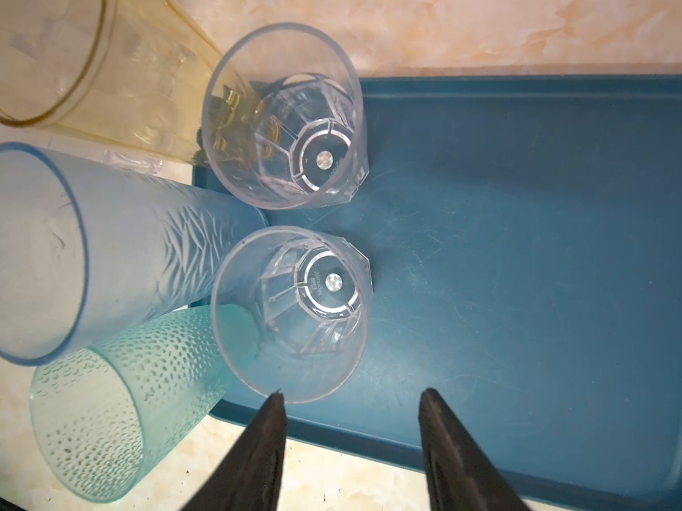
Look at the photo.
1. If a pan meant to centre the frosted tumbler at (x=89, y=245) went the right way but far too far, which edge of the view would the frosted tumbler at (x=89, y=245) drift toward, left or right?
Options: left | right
right
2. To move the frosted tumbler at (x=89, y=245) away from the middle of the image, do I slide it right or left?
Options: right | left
left
